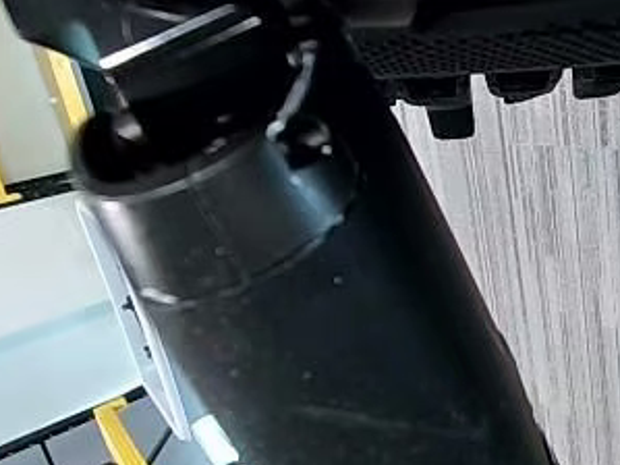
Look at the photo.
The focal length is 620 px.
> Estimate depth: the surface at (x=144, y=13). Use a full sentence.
The camera is separated from the surface at (x=144, y=13) by 7.3cm.
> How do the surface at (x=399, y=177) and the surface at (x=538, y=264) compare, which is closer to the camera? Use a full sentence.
In the depth comparison of the surface at (x=399, y=177) and the surface at (x=538, y=264), the closer one is the surface at (x=399, y=177).
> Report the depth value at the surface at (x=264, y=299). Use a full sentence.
The surface at (x=264, y=299) appears at a camera distance of 6.7cm.
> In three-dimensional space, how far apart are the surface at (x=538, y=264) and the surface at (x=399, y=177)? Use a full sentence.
The straight-line distance between the surface at (x=538, y=264) and the surface at (x=399, y=177) is 96.5cm.
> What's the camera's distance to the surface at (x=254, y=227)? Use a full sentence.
The surface at (x=254, y=227) is at a depth of 6.5cm.
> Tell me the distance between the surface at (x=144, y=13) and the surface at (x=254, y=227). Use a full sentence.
In the real scene, the surface at (x=144, y=13) and the surface at (x=254, y=227) are separated by 2.7cm, point to point.
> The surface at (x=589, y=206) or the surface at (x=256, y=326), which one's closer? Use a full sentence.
The nearer to the camera, of the surface at (x=256, y=326) and the surface at (x=589, y=206), is the surface at (x=256, y=326).
